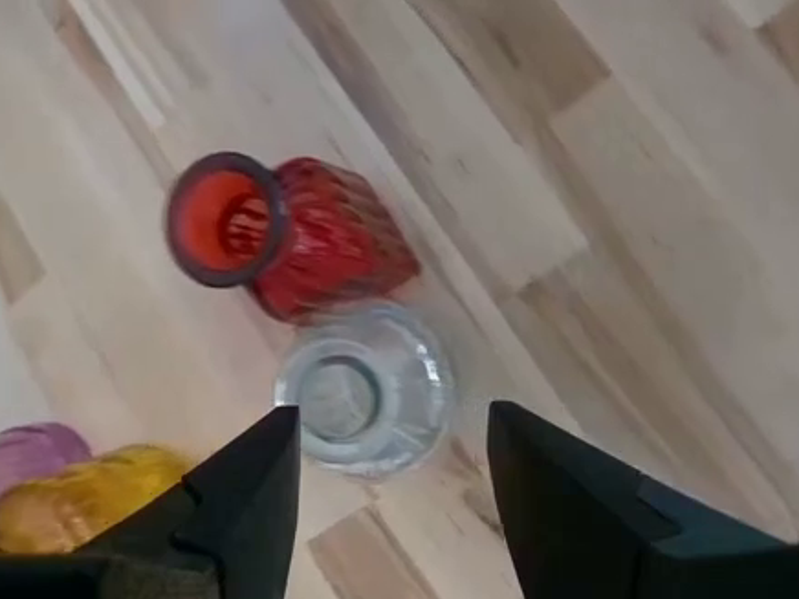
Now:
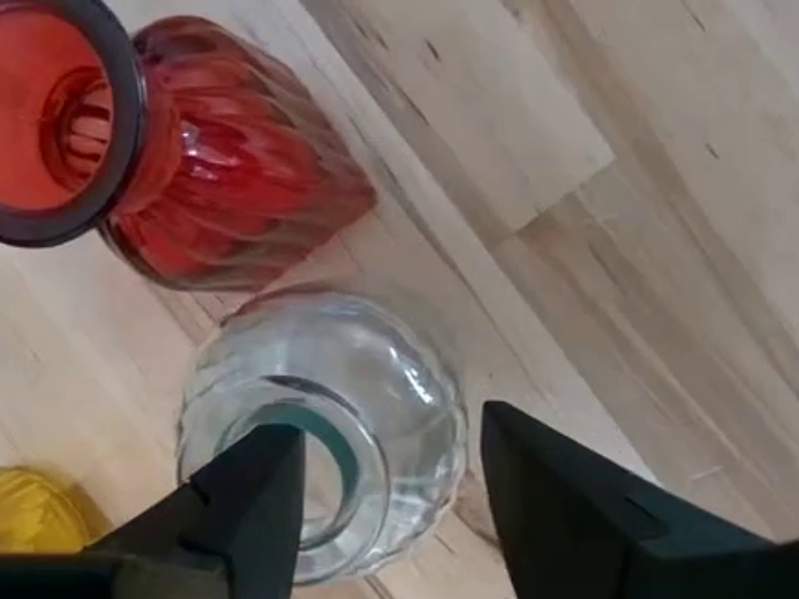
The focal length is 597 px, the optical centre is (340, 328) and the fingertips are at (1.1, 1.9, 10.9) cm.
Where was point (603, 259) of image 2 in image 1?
[580, 316]
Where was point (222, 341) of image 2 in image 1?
[307, 345]
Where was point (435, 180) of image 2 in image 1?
[461, 255]
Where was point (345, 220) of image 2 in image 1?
[395, 282]
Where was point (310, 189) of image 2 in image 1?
[371, 262]
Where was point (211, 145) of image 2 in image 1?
[311, 235]
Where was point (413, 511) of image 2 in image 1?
[410, 448]
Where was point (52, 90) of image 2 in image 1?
[229, 205]
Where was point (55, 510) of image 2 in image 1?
[168, 475]
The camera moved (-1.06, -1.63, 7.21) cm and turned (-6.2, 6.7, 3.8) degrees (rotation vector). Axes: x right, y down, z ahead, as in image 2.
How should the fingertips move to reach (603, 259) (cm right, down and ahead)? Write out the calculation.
Same point in image 1: (580, 316)
Lens distortion: small
Without the rotation = (580, 316) rotated by (6.2, -6.7, -3.8) degrees = (501, 239)
Parallax in x = 501 - 603 = -102 px
Pixels from centre = 501 - 340 = 161 px
Depth = (focal length · move right - pixels from centre · move ahead) / parallax = (597 · (-1.06) - 161 · 7.21) / (-102) = (-632.82 - 1160.81) / (-102) = -1793.63 / (-102) = 17.6 cm
Right of the camera = (x - centre x) · depth / focal length = (603 - 340) · 17.6 / 597 = 7.8 cm
Down from the camera = (y - centre y) · depth / focal length = (259 - 328) · 17.6 / 597 = -2.0 cm
From the fingertips = (right, down, depth) - fingertips = (7.8, -2.0, 17.6) - (1.1, 1.9, 10.9) = (6.7, -3.9, 6.7) cm
Between the fingers? no
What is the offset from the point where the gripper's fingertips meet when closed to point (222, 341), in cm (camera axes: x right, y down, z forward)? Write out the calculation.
Same point in image 1: (307, 345)
Lens distortion: small
Without the rotation = (307, 345) rotated by (6.2, -6.7, -3.8) degrees = (235, 285)
Parallax in y = 285 - 341 = -56 px
Pixels from centre = 285 - 328 = -43 px
Depth = (focal length · move down - pixels from centre · move ahead) / parallax = (597 · (-1.63) - (-43) · 7.21) / (-56) = (-973.11 - (-310.03)) / (-56) = -663.08 / (-56) = 11.8 cm
Right of the camera = (x - centre x) · depth / focal length = (222 - 340) · 11.8 / 597 = -2.3 cm
Down from the camera = (y - centre y) · depth / focal length = (341 - 328) · 11.8 / 597 = 0.3 cm
From the fingertips = (right, down, depth) - fingertips = (-2.3, 0.3, 11.8) - (1.1, 1.9, 10.9) = (-3.4, -1.6, 0.9) cm
Between the fingers? maybe
